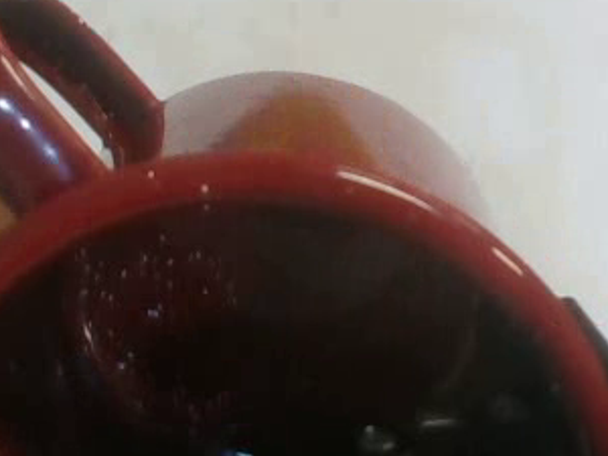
Compute the depth of the spot at (x=452, y=13) in camera coordinates. Measure in cm. Roughly is fine.
Answer:
56 centimetres
Compute the depth of the spot at (x=536, y=43) in camera coordinates. Measure in cm. Roughly is fine.
Answer:
55 centimetres
Compute the depth of the spot at (x=100, y=25) in camera coordinates. Measure in cm. Roughly is fine.
Answer:
56 centimetres
Compute the depth of the spot at (x=359, y=19) in camera coordinates. Measure in cm. Roughly is fine.
Answer:
56 centimetres
Compute the depth of the spot at (x=418, y=114) in camera coordinates. Measure in cm. Roughly is fine.
Answer:
53 centimetres
